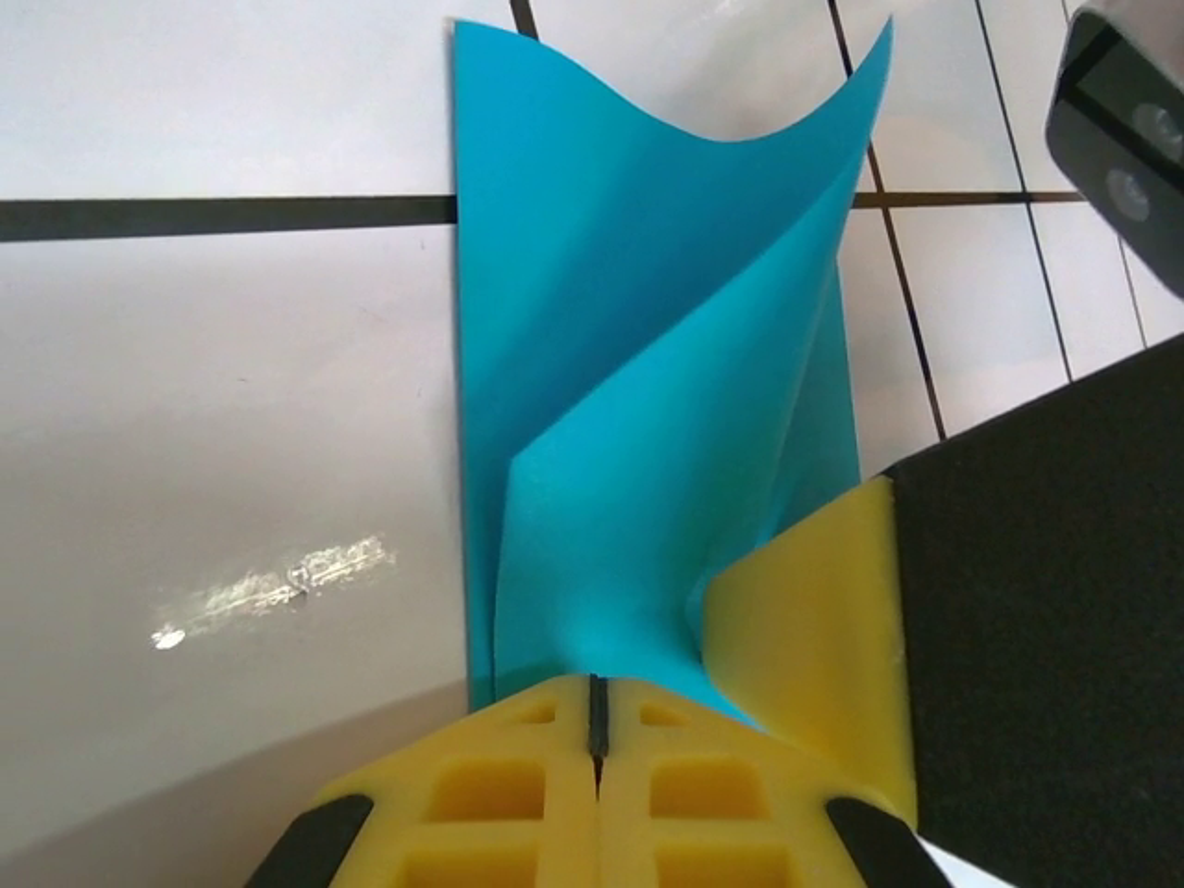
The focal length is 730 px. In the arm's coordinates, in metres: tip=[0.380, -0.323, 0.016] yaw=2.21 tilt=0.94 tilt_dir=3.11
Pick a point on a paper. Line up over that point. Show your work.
Paper: at (655, 389)
Going straight down, the gripper lands at: (564, 709)
Error right in the image ≈ 0.013 m
Error up in the image ≈ 0.046 m
Image right, in the arm's axes = (cos(yaw), sin(yaw)) = (cos(2.21), sin(2.21)) = (-0.597, 0.803)
Image up, in the arm's axes = (-sin(yaw), cos(yaw)) = (-0.803, -0.597)
Move = error right × image right + error up × image up = 0.013 × (-0.597, 0.803) + 0.046 × (-0.803, -0.597) = (-0.045, -0.017) m
Target = tip + move = (0.380, -0.323) + (-0.045, -0.017) = (0.335, -0.340) m
Length of the move = √((-0.045)² + (-0.017)²) = 0.048 m
Lined up before the move (within 0.02 m)? 0.048 ≥ 0.02, so no
